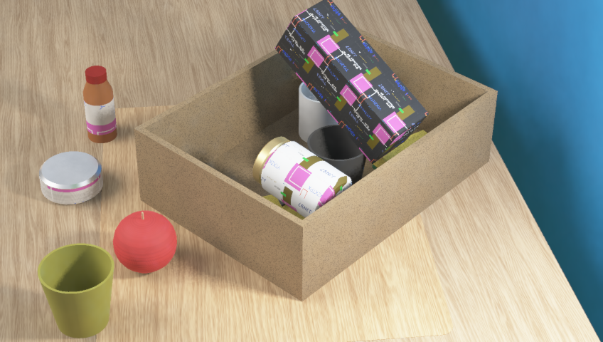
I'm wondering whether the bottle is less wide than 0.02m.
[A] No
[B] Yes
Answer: [A] No
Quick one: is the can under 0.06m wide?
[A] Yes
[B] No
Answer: [B] No
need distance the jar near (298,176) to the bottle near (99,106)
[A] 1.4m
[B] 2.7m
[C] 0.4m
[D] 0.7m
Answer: [C] 0.4m
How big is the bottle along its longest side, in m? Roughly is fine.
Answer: 0.1m.
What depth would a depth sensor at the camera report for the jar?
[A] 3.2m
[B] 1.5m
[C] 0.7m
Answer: [B] 1.5m
